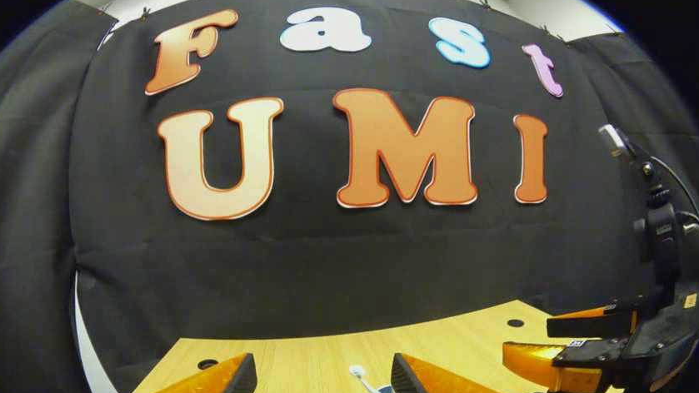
Q: Determine whether the spot at (540, 315) or the spot at (135, 246) is closer to the camera.
A: the spot at (135, 246)
Q: Find the depth of the spot at (403, 183).
A: about 653 mm
Q: Is the spot at (445, 378) nearer the camera than the spot at (536, 266), or is it the reverse?
A: the spot at (445, 378)
Q: I want to know how far the spot at (536, 266) is from the spot at (445, 378).
A: about 959 mm
